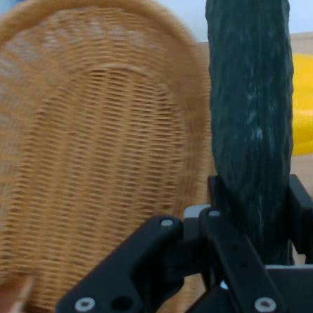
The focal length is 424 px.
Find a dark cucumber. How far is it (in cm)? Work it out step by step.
Position in the image: (249, 110)
Edge pixels: (211, 124), (292, 120)
Apparent span = sqrt((292 - 211)**2 + (124 - 120)**2) = 81 px
Physical span ~ 3.2 cm
Distance = focal length * physical span / apparent span = 424 * 3.2 / 81 = 16.8 cm
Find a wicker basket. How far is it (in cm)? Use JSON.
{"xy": [79, 166], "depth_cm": 41.1}
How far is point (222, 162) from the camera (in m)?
0.173
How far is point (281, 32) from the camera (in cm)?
16.4
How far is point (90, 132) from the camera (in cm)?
41.6
